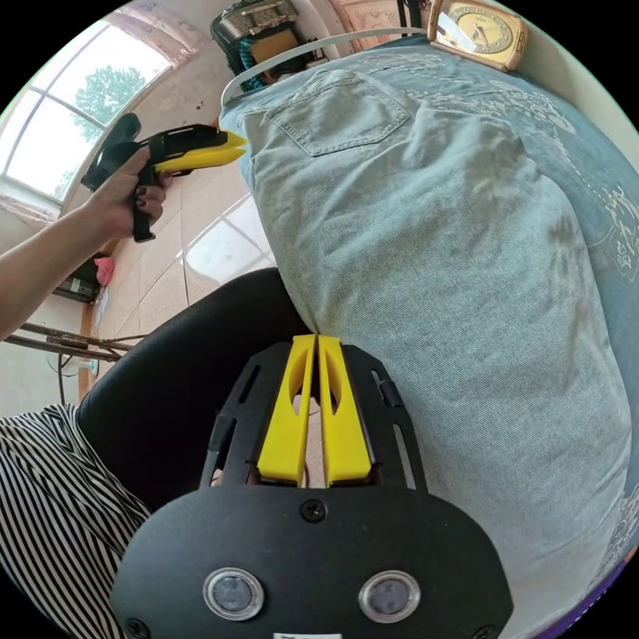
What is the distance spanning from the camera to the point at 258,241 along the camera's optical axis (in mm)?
1092

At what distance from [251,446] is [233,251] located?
1.24 meters

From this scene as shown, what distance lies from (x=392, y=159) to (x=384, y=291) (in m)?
0.17

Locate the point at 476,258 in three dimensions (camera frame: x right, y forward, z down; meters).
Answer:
(0.132, 0.153, -0.055)

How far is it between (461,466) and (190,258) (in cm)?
159.9

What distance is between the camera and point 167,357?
181 mm

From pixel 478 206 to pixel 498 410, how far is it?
7.07 inches

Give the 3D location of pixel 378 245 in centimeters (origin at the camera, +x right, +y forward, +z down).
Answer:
(5.2, 18.5, -6.7)

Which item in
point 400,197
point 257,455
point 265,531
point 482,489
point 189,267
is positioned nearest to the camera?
point 265,531

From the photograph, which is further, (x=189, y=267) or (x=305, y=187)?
(x=189, y=267)

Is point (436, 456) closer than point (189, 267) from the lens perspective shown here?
Yes

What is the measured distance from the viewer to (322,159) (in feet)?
0.81

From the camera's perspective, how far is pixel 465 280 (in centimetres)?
15.4

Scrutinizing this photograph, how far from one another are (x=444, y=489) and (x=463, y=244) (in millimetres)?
211

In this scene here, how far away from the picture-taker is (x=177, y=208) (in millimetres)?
1650

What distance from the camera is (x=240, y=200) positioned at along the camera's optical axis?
1.27m

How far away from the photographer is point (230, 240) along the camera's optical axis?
3.853ft

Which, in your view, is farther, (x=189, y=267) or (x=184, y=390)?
(x=189, y=267)

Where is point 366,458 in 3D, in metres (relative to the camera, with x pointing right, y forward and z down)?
(0.015, 0.058, 0.043)

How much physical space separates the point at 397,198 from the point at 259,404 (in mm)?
221

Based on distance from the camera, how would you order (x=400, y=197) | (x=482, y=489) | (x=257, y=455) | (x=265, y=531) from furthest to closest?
(x=400, y=197), (x=482, y=489), (x=257, y=455), (x=265, y=531)

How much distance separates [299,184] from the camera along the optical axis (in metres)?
0.24

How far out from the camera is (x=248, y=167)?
0.989 feet
